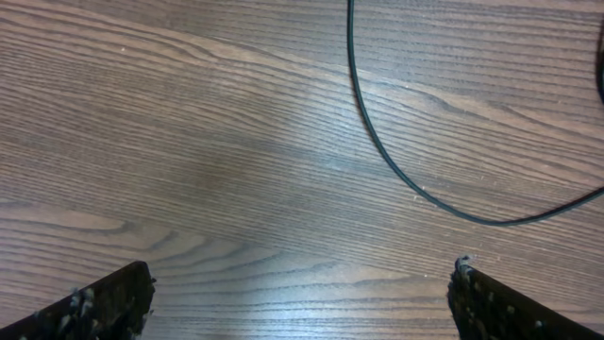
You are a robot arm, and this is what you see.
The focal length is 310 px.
**what depth is point [353, 50] at
In millimetres, please. A rough figure will do.**
Looks like 252mm.

**Report the depth value at point [534, 69]. In millimetres, please. A rough figure will do.**
I'd estimate 261mm.

**If I'm looking through this camera, how far away is point [571, 84] in millimetres? A rough figure will do.**
It's 263mm away.

**Quick check: how far is point [519, 218] from point [219, 52] in millimetres? A rough figure will do.**
Estimated: 299mm.

**What depth does the camera see point [219, 52] at in millimetres? A rough figure will do.**
About 248mm.

**In three-dimensional space, how far apart are point [534, 69] and point [571, 84] in millimetres? A rough figure will do.**
Looks like 36mm.

**How far off is point [67, 203] from whoever took this picture in millimetres? A rough figure will do.**
Maybe 255mm.

